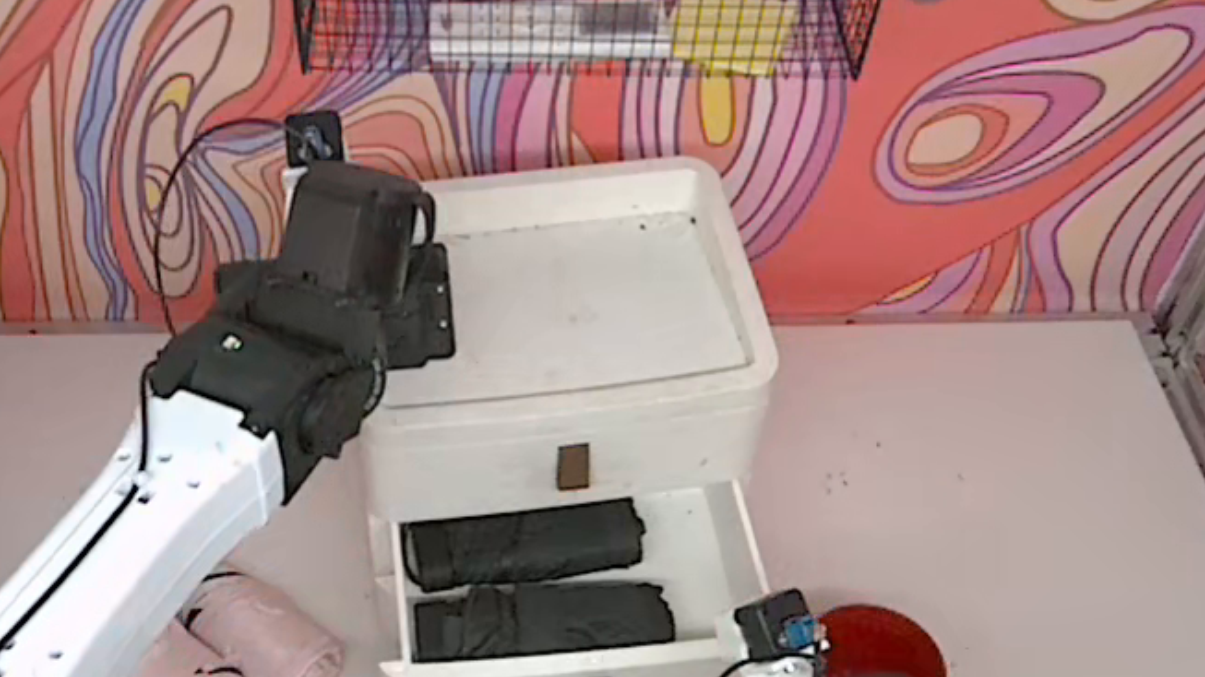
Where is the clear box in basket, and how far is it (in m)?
(561, 30), 0.828 m
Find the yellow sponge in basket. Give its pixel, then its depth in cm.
(744, 28), 92.6 cm
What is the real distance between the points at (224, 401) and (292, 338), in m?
0.062
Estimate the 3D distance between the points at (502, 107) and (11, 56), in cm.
38.8
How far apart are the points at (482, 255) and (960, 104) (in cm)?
44.5
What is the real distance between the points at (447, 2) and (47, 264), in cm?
44.3
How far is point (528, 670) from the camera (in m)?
0.844
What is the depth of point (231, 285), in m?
0.780
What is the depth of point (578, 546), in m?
0.925
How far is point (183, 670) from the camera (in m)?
0.962
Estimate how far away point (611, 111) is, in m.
1.108
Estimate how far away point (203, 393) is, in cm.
59.0
